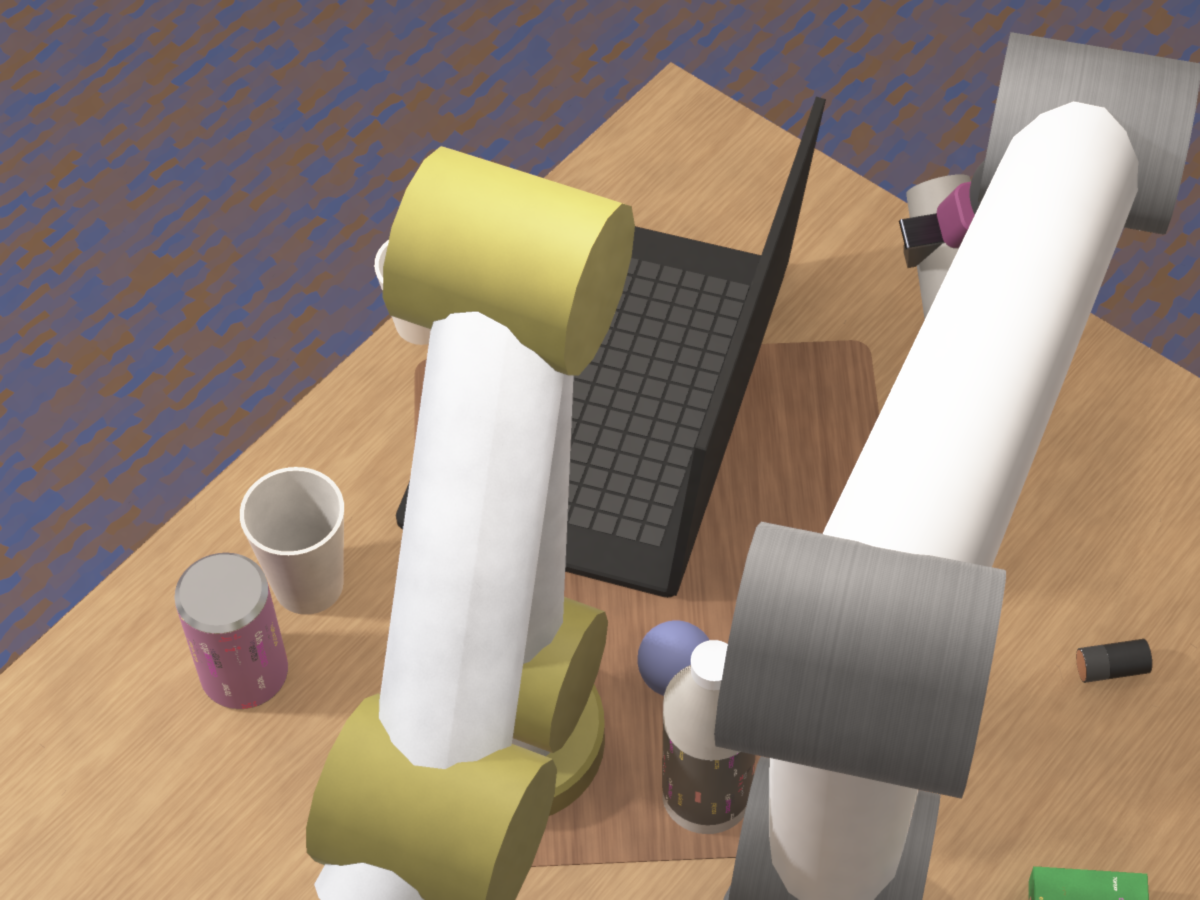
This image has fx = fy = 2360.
What's the depth of the bottle at [691, 754] in this frame (cm)? Reply in plain English.
=> The depth of the bottle at [691, 754] is 158 centimeters.
Estimate, in the real 3D scene, the distance from the can at [232, 630] to the cup at [296, 525]. Give it in cm. Reply in plain English.
=> The can at [232, 630] and the cup at [296, 525] are 16 centimeters apart.
From where the camera stands, is pixel [598, 411] or pixel [975, 413] closer? Reply in plain English.
=> From the camera's viewpoint, the closer of pixel [598, 411] and pixel [975, 413] is pixel [975, 413].
What's the range from the camera to the ball at [667, 652] (cm)? Reply in plain English.
=> In camera coordinates, the ball at [667, 652] has a depth of 170 centimeters.
What's the depth of the can at [232, 630] in this frame (cm)? Reply in plain English.
=> The camera's distance to the can at [232, 630] comes out to 164 centimeters.
